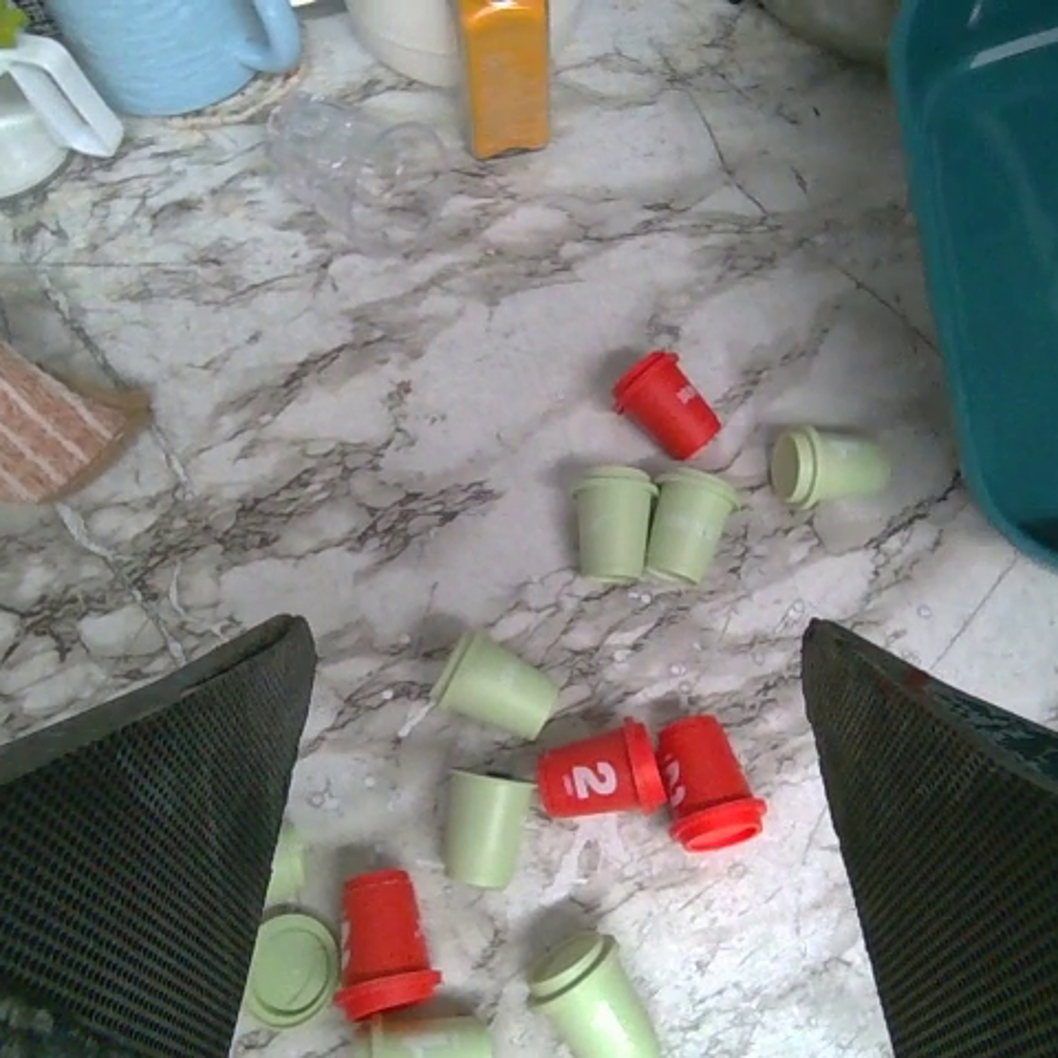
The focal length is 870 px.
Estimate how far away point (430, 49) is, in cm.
44.2
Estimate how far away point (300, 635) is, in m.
0.14
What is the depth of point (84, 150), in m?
0.43
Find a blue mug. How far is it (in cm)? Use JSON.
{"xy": [159, 56], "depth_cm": 41.8}
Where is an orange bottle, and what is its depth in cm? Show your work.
Position in the image: (503, 98)
Edge pixels: (464, 79), (550, 76)
Size in the image = √((550 - 464)² + (79 - 76)²) = 86 px
Real size ≈ 4.1 cm
Depth = focal length × real size / size in the image = 870 × 4.1 / 86 = 41.5 cm
